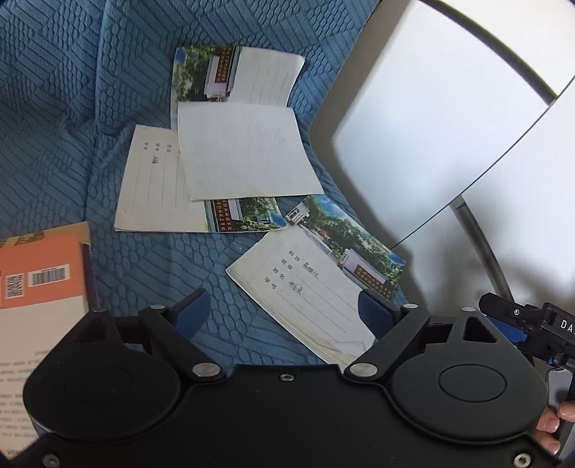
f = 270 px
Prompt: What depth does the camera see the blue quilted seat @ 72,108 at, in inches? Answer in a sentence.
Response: From the viewpoint of this photo, the blue quilted seat @ 72,108 is 10.4 in away.

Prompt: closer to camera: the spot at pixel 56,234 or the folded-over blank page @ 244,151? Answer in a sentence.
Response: Looking at the spot at pixel 56,234 and the folded-over blank page @ 244,151, what sits nearer the lens is the spot at pixel 56,234.

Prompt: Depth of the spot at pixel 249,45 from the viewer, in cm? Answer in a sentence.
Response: From the viewpoint of this photo, the spot at pixel 249,45 is 31.1 cm away.

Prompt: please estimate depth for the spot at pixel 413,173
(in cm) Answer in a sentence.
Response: From where the picture was taken, the spot at pixel 413,173 is about 41.8 cm away.

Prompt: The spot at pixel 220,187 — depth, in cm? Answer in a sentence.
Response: In this image, the depth of the spot at pixel 220,187 is roughly 32.4 cm.

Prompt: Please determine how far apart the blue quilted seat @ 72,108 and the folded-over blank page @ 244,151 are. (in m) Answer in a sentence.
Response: The Euclidean distance from the blue quilted seat @ 72,108 to the folded-over blank page @ 244,151 measures 0.271 m.

